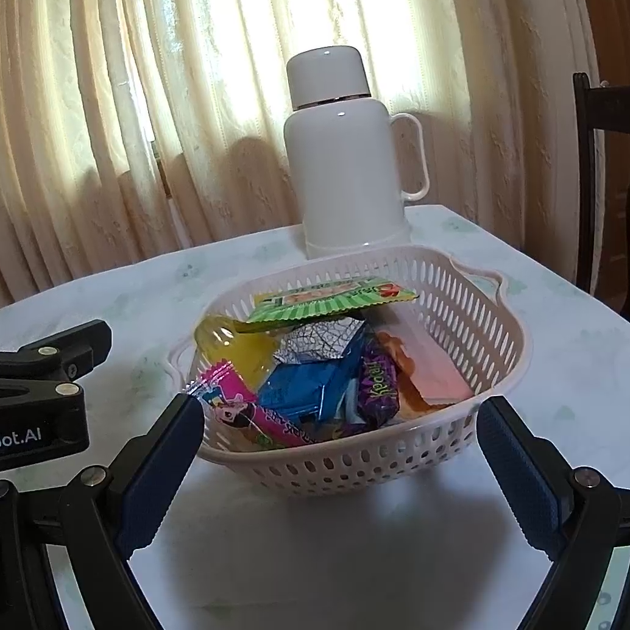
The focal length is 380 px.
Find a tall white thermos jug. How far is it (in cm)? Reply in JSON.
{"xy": [338, 138], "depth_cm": 35.1}
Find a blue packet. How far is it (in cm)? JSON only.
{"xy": [311, 390], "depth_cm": 16.2}
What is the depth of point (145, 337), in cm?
35.5
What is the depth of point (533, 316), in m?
0.272
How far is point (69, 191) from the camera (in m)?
0.818
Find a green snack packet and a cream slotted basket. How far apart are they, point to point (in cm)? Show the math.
Green snack packet: at (338, 297), depth ≈ 19.0 cm
Cream slotted basket: at (481, 332), depth ≈ 18.7 cm
Offset in the image plane ≈ 7.7 cm
Depth offset = 19.0 - 18.7 = 0.3 cm
Total distance = √(offset in the image plane² + depth offset²) = √(7.7² + 0.3²) = 7.7 cm
